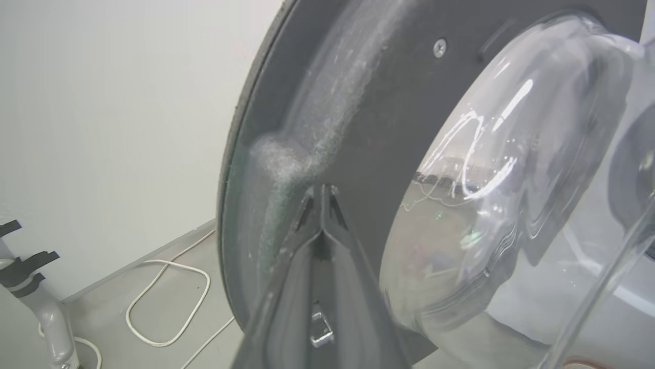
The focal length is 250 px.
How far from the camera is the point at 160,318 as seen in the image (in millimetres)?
632

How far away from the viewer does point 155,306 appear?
2.154 feet

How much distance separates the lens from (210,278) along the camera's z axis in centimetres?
71.7

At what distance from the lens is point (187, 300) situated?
2.196ft

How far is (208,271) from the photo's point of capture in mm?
733

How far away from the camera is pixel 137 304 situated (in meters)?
0.658
